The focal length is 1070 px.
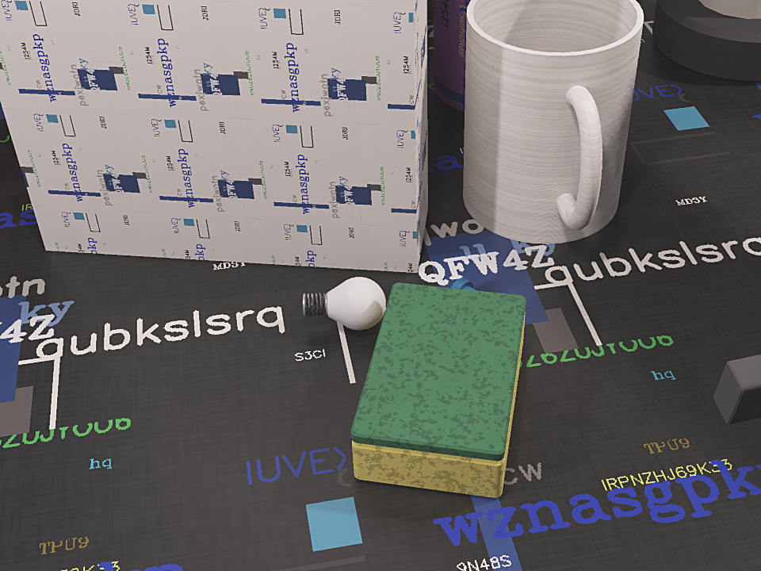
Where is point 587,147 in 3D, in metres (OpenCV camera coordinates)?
(0.097, -0.064, 0.500)

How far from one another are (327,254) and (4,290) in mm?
171

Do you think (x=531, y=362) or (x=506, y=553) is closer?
(x=506, y=553)

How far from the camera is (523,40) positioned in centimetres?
59.0

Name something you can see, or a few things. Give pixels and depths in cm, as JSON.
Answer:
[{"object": "bulb", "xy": [349, 304], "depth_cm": 51.4}, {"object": "mug", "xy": [545, 113], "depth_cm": 52.4}]

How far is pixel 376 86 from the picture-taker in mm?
491

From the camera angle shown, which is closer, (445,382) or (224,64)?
(445,382)

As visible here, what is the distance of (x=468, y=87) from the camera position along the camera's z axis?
1.820 feet

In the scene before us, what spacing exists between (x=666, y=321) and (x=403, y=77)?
0.177m

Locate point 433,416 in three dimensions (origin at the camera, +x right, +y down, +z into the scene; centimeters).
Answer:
(2.2, 5.4, 44.5)

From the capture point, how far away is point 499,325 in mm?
485

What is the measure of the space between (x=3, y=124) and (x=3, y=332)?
0.202 m

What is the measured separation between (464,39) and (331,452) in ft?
0.938

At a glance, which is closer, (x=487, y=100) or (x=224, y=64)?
(x=224, y=64)

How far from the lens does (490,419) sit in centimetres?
44.3

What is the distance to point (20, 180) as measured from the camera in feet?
2.097

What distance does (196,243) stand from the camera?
568 mm

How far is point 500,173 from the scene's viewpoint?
1.831ft
